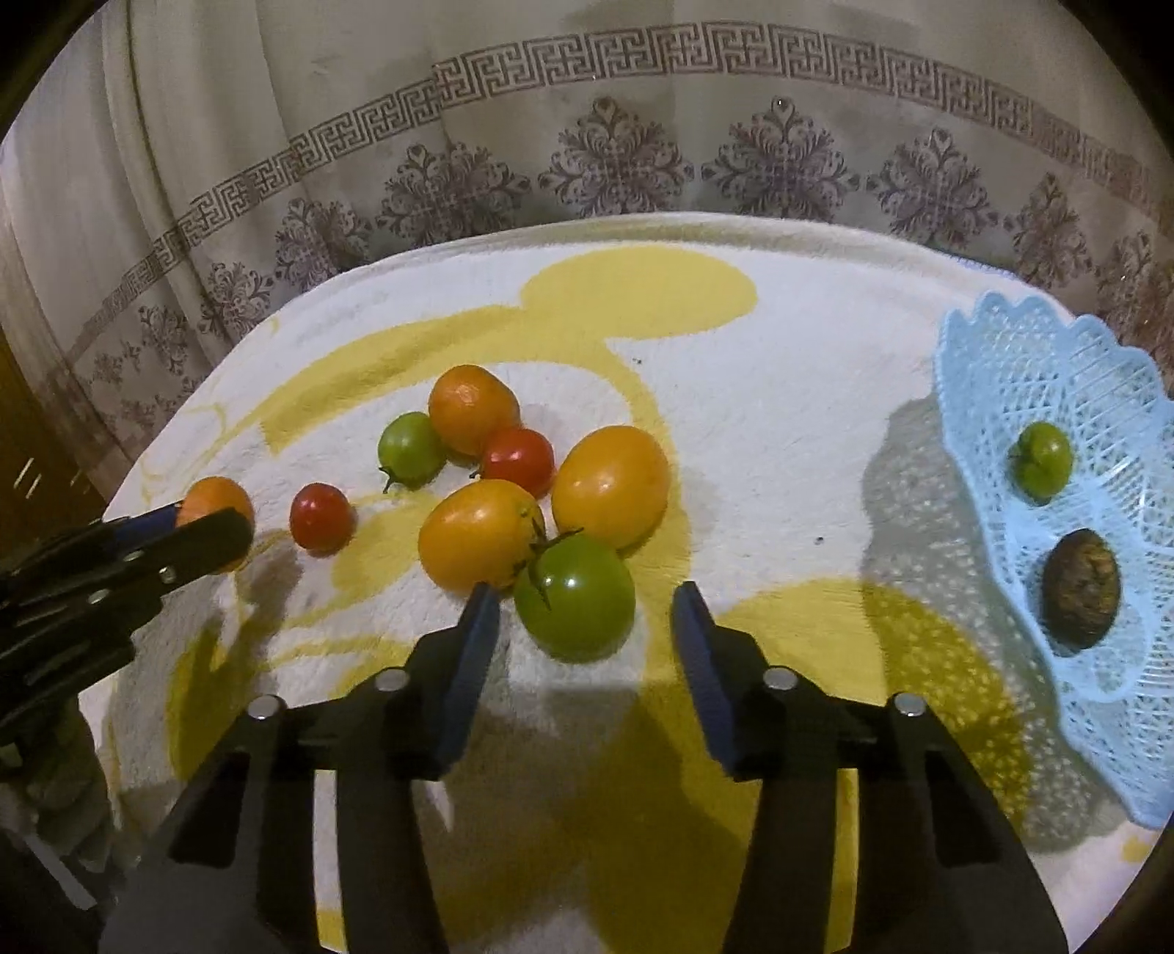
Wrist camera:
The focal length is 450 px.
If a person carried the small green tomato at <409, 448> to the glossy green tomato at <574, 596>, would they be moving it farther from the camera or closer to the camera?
closer

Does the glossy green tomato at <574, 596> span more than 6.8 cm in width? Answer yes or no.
no

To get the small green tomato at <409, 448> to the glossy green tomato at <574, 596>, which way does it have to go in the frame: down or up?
down

